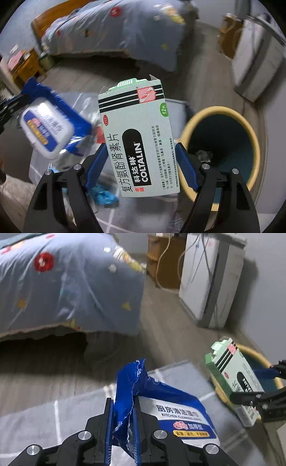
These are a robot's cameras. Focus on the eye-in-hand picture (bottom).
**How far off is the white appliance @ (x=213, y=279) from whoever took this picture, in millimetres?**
~830 mm.

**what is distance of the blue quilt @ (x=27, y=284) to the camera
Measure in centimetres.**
~46.0 cm.

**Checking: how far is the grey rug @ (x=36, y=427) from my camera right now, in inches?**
~10.3 in.

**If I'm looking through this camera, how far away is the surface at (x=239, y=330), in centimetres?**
~98.1 cm.

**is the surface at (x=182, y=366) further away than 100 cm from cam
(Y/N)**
N.

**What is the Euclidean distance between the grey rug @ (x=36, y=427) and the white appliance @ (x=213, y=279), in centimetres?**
~100.2 cm.

